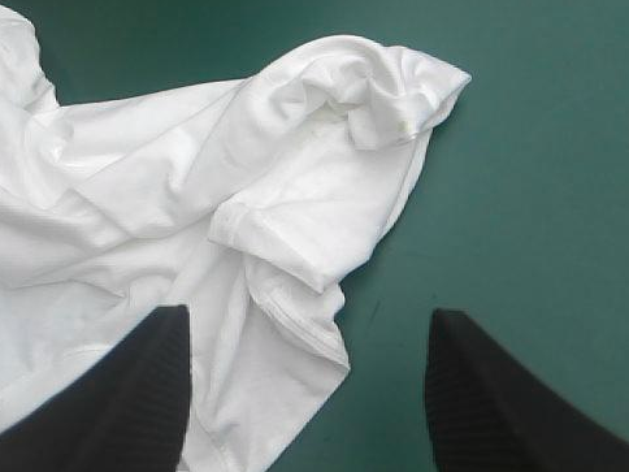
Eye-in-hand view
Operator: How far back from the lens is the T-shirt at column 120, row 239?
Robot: approximately 43.3 centimeters
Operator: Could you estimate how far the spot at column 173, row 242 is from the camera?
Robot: approximately 43.0 centimeters
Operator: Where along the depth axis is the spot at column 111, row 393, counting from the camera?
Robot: approximately 8.8 centimeters
